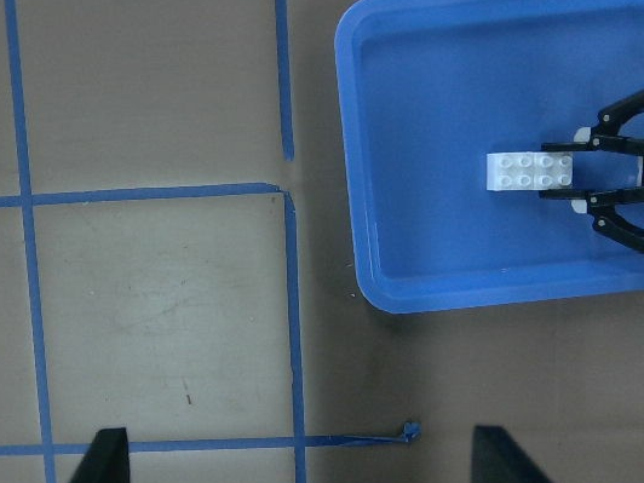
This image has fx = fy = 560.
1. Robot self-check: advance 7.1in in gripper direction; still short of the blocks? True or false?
True.
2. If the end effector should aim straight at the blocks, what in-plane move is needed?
Move 8.5in right and 3.0in up to align with the blocks.
